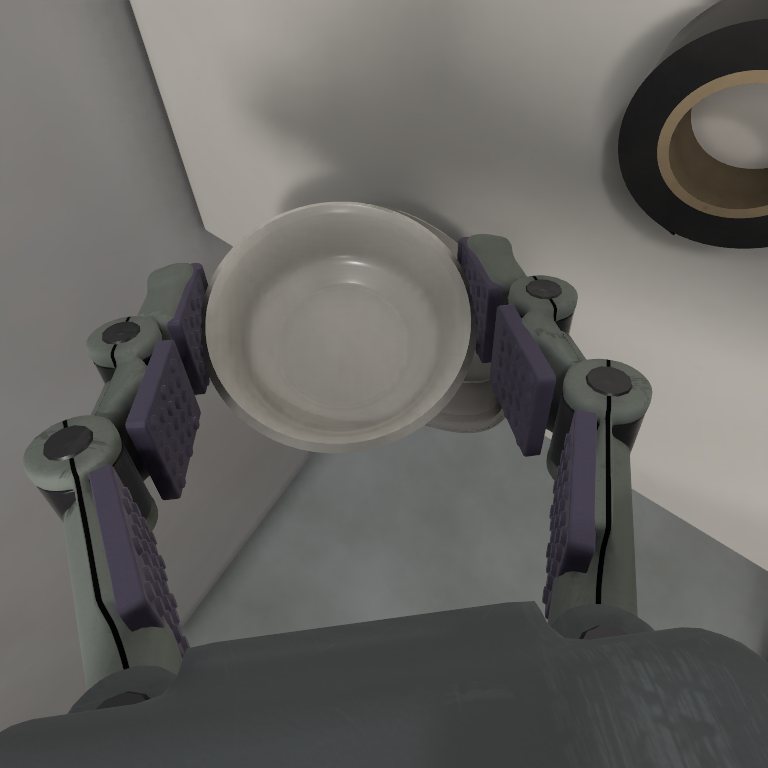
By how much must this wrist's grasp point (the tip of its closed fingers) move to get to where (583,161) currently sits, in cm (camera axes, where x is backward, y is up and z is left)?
(-4.8, 5.9, -8.1)

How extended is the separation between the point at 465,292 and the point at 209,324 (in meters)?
0.065

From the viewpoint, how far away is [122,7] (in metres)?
0.256

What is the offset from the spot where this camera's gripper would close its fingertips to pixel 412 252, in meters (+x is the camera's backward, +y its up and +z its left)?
(-0.010, 0.018, -0.019)

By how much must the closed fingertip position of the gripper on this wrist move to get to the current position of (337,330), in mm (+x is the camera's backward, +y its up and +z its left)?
(-15, -3, 2)

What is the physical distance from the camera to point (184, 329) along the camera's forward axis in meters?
0.122

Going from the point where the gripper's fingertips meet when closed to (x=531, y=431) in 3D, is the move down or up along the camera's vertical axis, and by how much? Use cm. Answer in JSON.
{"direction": "down", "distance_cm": 2.7}

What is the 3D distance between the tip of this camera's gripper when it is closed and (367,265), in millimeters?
26

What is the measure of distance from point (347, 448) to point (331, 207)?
0.067 metres

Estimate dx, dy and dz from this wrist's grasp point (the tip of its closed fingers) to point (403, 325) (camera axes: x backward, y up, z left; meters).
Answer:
(-0.016, -0.001, -0.017)

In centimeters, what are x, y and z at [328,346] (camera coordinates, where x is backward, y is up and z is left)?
(-15.2, 1.1, 1.6)

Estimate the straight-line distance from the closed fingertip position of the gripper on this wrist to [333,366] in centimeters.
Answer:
1.8

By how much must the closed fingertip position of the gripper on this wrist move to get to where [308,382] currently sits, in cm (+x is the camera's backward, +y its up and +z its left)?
(-1.0, -1.8, 0.9)

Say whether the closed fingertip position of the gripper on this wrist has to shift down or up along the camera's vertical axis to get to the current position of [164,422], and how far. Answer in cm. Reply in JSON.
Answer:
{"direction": "down", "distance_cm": 2.5}

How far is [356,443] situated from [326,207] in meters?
0.066

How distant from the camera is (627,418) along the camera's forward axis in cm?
9.2

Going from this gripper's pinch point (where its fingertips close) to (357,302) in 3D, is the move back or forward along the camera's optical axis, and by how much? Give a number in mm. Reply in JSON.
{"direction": "forward", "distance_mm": 18}

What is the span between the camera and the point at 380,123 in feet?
0.736

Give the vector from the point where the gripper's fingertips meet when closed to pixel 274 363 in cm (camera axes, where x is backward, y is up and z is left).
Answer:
(-1.1, -1.2, 1.9)

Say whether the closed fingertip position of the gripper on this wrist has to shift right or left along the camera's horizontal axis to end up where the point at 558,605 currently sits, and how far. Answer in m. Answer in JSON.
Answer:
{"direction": "right", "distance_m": 0.036}
